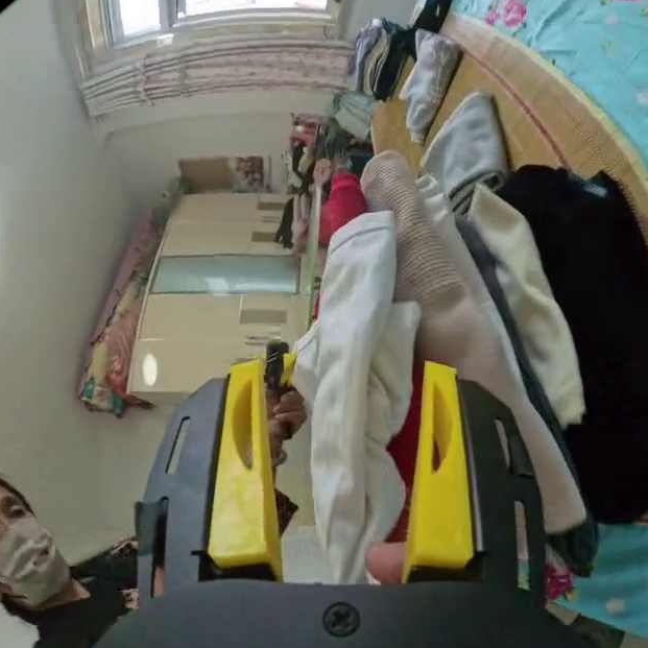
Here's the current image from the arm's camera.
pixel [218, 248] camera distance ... 322 centimeters
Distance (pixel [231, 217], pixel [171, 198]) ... 90 centimeters
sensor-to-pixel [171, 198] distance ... 345 centimeters
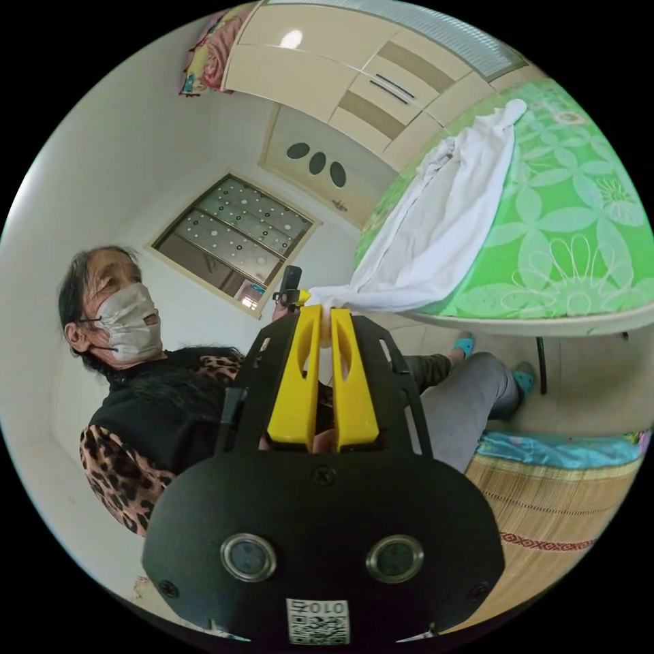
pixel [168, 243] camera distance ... 160 centimeters
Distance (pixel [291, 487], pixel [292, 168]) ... 290 centimeters
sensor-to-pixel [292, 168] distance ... 191 centimeters
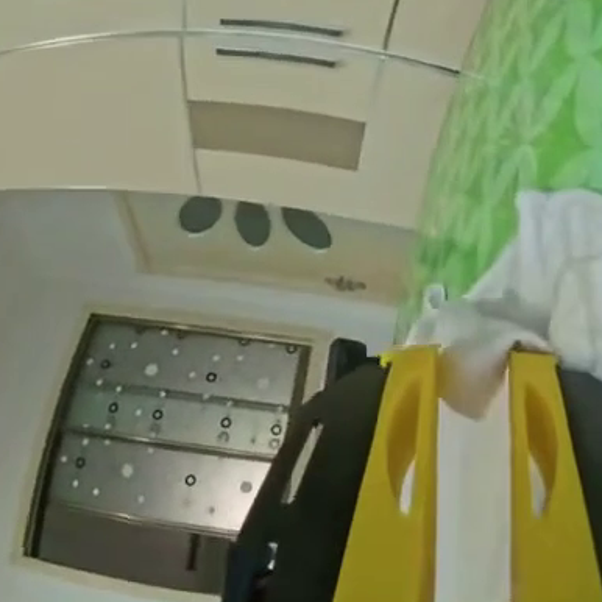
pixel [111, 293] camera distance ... 293 centimeters
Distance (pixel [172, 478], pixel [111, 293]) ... 128 centimeters
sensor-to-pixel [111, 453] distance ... 239 centimeters
